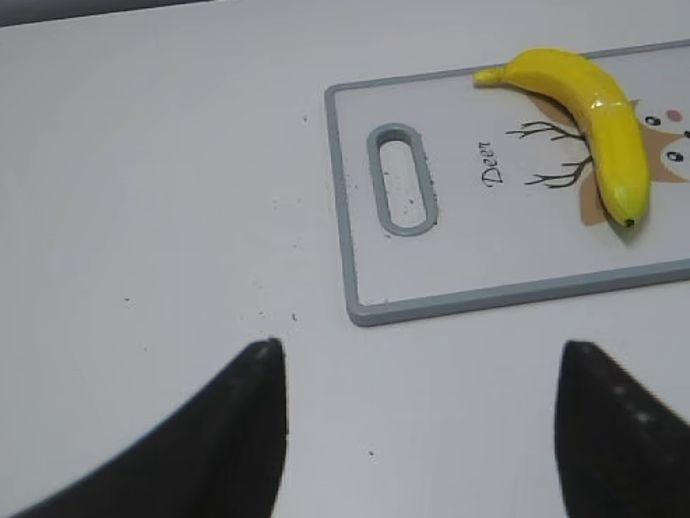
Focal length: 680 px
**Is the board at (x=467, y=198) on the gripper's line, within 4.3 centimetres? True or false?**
False

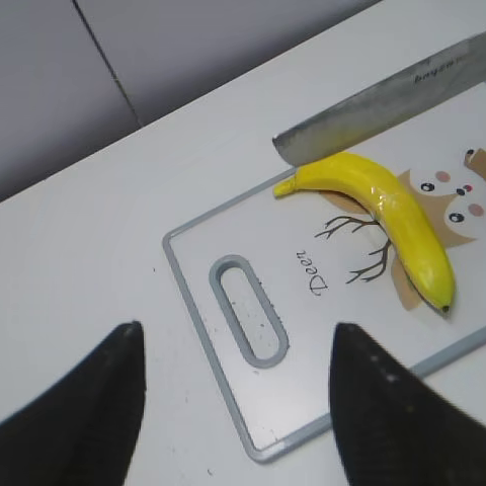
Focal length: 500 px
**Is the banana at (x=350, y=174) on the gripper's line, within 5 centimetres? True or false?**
False

